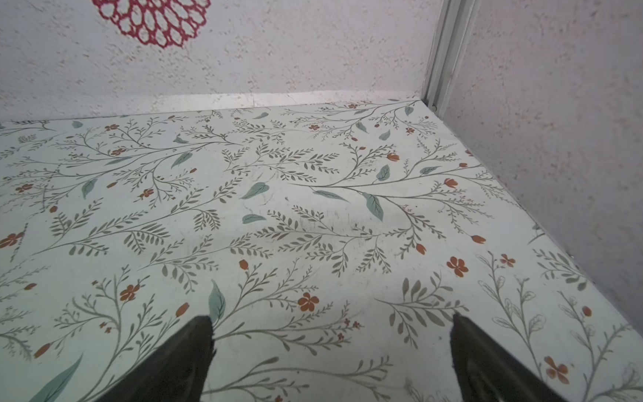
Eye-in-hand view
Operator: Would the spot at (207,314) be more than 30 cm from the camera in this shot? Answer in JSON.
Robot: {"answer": false}
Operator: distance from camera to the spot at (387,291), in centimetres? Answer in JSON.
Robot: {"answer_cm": 19.7}
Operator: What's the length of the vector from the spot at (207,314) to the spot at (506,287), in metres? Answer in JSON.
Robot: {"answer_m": 0.232}
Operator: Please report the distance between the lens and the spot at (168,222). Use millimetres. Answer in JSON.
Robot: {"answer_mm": 251}
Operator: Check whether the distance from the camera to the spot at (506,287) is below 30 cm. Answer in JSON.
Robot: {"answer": true}
